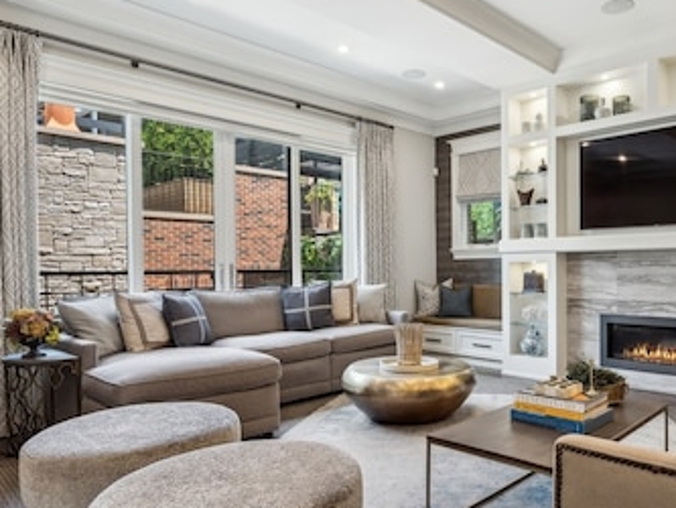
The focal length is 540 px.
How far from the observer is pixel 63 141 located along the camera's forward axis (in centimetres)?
441

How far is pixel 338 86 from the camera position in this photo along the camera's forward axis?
5.35 meters

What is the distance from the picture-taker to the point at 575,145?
14.8 feet

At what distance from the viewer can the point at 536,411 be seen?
201cm

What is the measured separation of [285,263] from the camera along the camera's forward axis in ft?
17.9

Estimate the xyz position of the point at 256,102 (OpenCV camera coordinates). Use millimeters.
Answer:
(-649, -1327, 5120)

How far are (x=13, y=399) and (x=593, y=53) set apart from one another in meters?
4.73

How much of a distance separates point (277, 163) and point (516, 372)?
3.00 m

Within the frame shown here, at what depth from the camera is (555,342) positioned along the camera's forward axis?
14.7ft

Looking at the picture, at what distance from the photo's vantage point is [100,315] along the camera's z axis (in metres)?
3.97

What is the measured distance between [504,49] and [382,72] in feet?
4.66

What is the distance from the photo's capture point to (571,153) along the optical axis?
15.0 ft

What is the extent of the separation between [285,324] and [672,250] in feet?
10.7

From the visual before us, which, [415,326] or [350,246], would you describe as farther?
[350,246]

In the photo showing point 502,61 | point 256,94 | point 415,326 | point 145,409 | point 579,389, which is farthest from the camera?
point 256,94

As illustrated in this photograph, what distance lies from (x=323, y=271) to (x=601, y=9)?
11.4 ft

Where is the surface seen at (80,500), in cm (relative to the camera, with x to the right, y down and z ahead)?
(-81, 81, 198)

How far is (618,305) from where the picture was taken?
4227mm

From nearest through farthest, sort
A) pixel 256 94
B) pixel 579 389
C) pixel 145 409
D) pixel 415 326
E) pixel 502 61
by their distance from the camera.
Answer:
pixel 579 389
pixel 145 409
pixel 415 326
pixel 502 61
pixel 256 94

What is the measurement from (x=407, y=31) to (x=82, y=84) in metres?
2.28

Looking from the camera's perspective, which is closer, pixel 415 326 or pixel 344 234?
pixel 415 326

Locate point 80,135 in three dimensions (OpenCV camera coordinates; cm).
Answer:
(-178, -85, 446)

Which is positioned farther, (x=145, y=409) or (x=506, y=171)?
(x=506, y=171)
